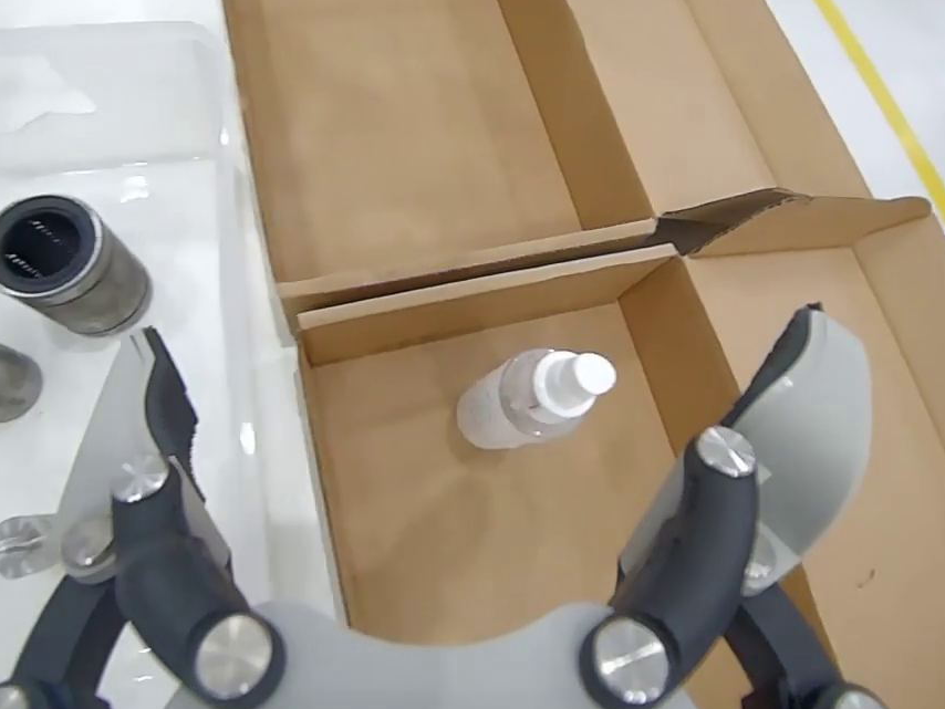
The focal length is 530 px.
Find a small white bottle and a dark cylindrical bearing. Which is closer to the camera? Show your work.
Small white bottle: at (536, 395), depth ≈ 20.4 cm
Dark cylindrical bearing: at (49, 249), depth ≈ 24.9 cm
Depths: 20.4 < 24.9
Closer: small white bottle
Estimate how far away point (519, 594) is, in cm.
28.0
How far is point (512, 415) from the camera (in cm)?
22.2
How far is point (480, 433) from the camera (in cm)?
27.0
